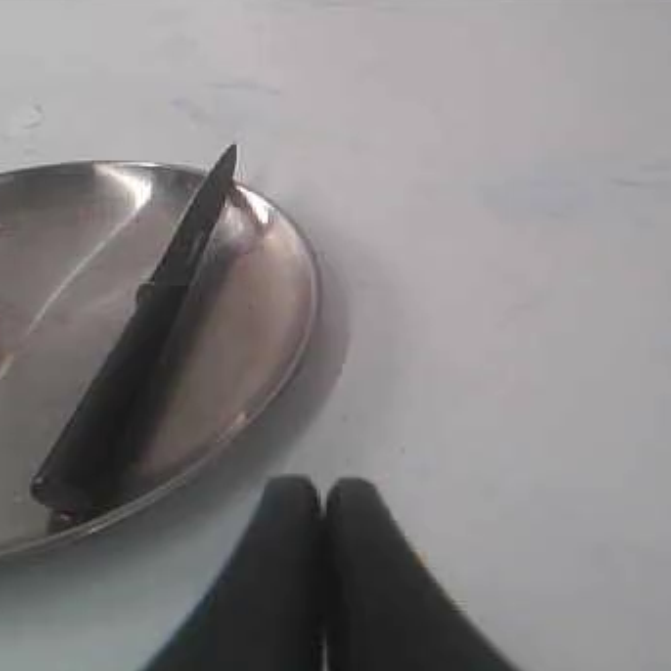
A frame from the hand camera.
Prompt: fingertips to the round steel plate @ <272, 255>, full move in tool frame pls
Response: Left: 12 mm, down: 75 mm, forward: 339 mm.

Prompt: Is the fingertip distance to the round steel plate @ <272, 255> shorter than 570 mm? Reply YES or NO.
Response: YES.

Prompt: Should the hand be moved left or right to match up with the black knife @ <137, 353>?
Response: Left.

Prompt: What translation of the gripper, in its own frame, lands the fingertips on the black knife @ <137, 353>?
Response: Left: 65 mm, down: 90 mm, forward: 257 mm.

